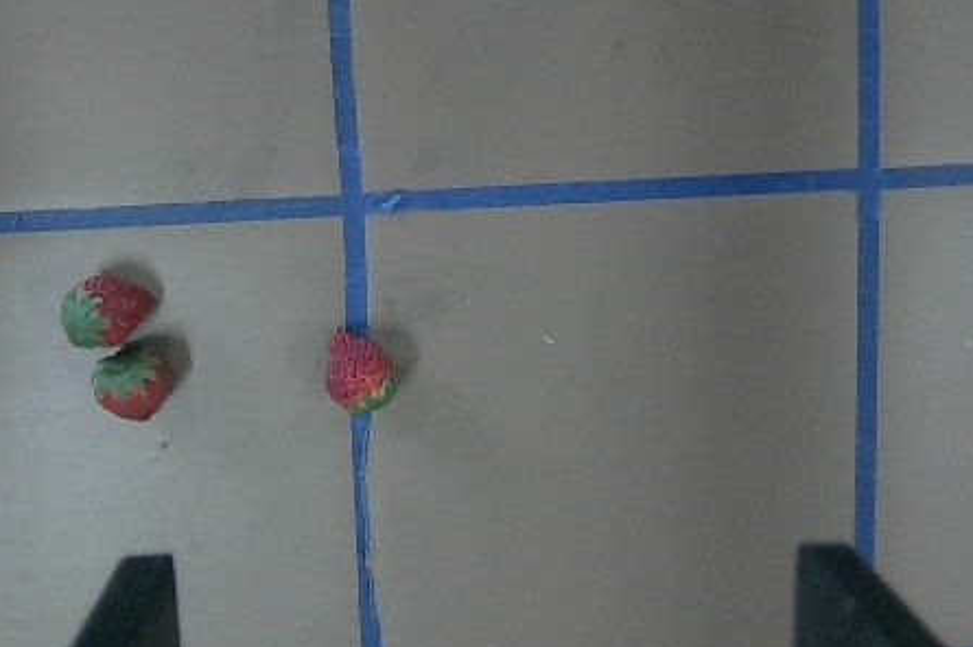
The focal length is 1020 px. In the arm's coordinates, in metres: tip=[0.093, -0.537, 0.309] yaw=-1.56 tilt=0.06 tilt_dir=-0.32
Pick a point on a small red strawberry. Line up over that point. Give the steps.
Small red strawberry: pixel (359, 366)
Going straight down, the gripper lands at: (425, 298)
Offset right in the image ~ -0.030 m
Offset up in the image ~ -0.026 m
Image right, in the arm's axes = (cos(yaw), sin(yaw)) = (cos(-1.56), sin(-1.56)) = (0.011, -1.000)
Image up, in the arm's axes = (-sin(yaw), cos(yaw)) = (1.000, 0.011)
Move = offset right * image right + offset up * image up = -0.030 * (0.011, -1.000) + (-0.026) * (1.000, 0.011) = (-0.026, 0.030) m
Goal = tip + move = (0.093, -0.537) + (-0.026, 0.030) = (0.067, -0.507) m
Distance to move = sqrt((-0.026)**2 + 0.030**2) = 0.040 m
Lined up to begin with (within 0.02 m)? 0.040 >= 0.02, so no
